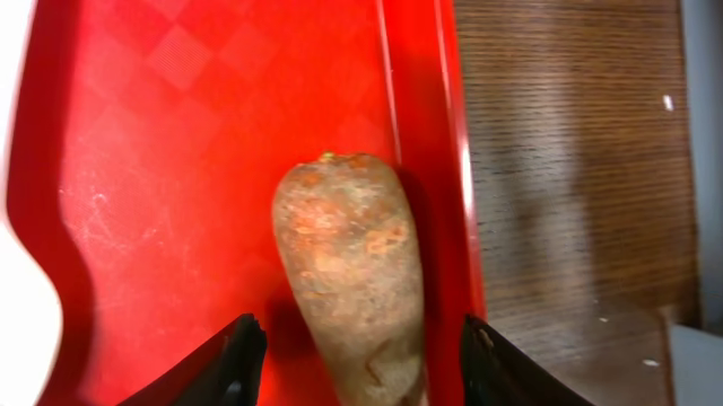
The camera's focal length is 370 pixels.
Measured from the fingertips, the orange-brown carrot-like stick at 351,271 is 2.9 cm away.
